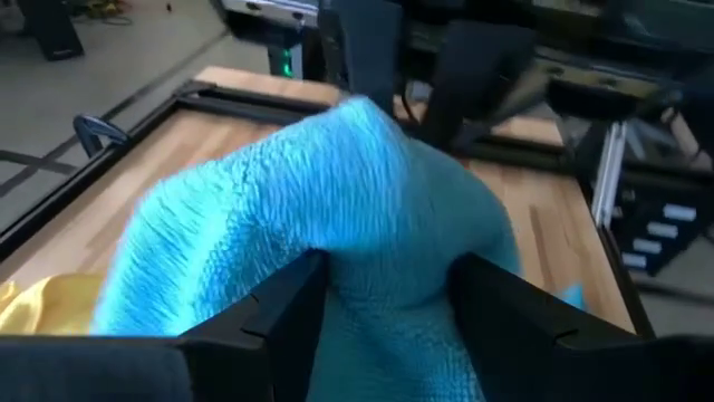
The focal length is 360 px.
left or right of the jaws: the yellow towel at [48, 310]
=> left
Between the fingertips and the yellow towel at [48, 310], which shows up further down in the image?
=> the yellow towel at [48, 310]
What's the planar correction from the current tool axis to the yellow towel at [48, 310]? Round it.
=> left: 31 cm, down: 16 cm
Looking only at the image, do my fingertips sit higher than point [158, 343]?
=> yes
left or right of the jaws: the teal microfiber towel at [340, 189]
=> left
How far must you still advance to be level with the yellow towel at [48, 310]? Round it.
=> ~19 cm
